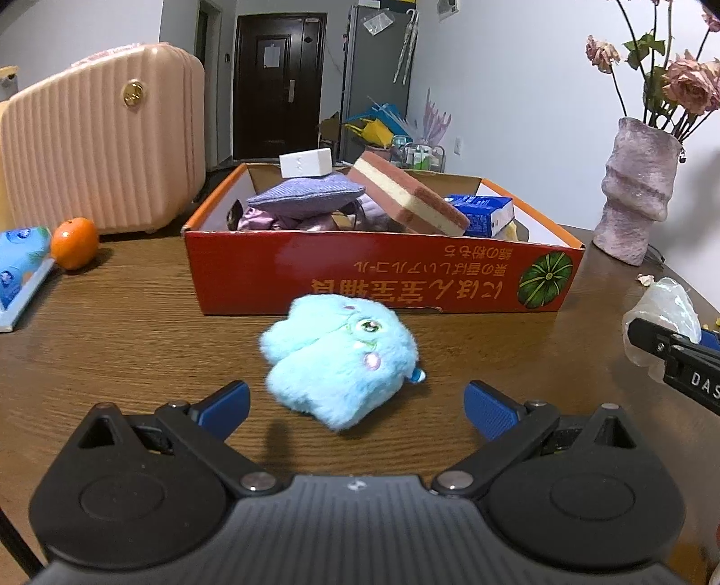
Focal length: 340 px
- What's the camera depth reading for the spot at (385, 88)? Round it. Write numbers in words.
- Ninety-seven inches
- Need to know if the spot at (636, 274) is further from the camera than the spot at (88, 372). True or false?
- True
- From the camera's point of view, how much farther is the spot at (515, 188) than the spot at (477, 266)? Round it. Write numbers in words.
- Thirty-six inches
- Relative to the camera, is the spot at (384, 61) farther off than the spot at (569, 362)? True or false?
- True
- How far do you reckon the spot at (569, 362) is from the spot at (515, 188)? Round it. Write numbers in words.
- Forty-five inches
